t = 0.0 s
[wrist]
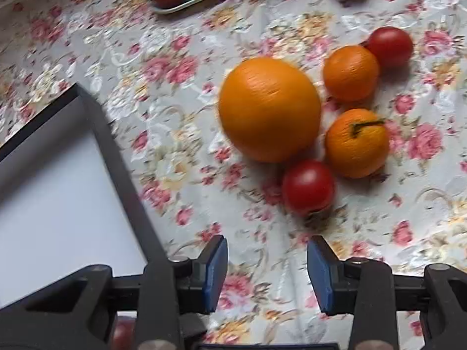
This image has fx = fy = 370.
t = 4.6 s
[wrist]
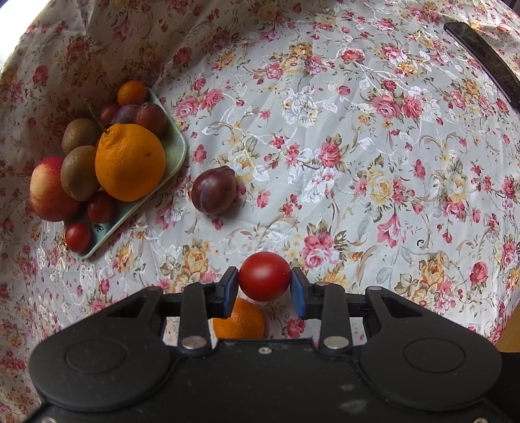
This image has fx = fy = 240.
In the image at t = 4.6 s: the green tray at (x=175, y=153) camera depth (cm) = 22
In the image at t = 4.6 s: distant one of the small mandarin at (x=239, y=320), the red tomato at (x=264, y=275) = small mandarin
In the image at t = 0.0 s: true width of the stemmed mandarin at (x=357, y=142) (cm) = 4
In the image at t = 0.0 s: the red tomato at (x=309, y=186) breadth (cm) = 3
